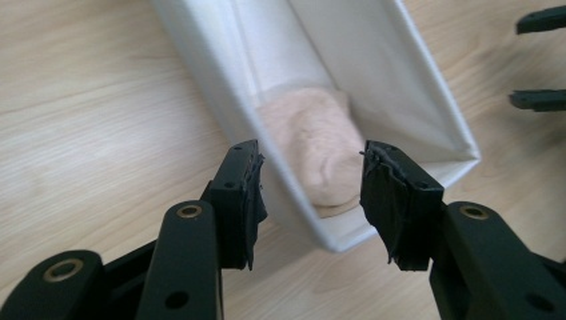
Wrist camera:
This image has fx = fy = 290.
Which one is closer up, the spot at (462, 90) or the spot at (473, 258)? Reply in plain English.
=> the spot at (473, 258)
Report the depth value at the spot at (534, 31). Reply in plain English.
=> Looks like 27.0 centimeters.
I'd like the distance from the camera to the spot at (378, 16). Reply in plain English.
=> About 17.8 centimeters from the camera.
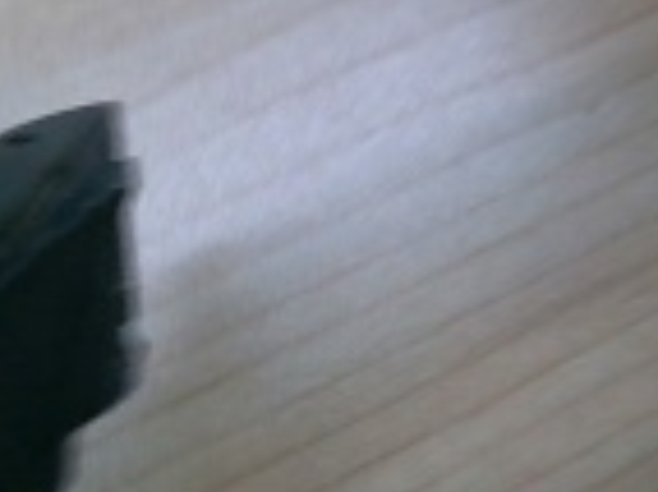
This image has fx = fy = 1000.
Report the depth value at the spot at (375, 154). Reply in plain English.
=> Looks like 12.9 centimeters.
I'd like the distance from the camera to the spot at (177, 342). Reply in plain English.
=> About 12.6 centimeters from the camera.
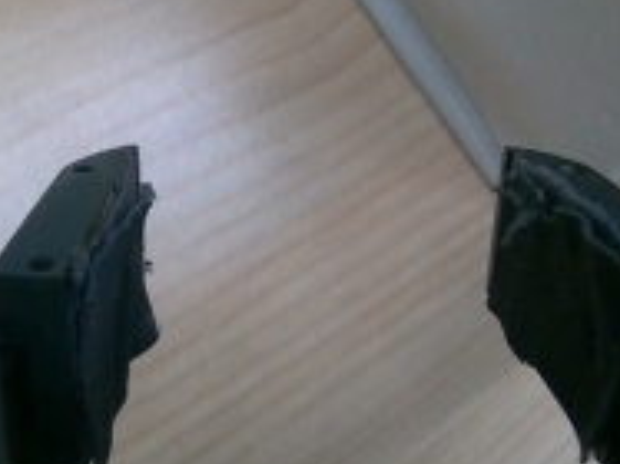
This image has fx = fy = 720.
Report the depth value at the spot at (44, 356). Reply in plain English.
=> Looks like 7.3 centimeters.
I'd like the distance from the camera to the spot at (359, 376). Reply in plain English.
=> About 15.4 centimeters from the camera.
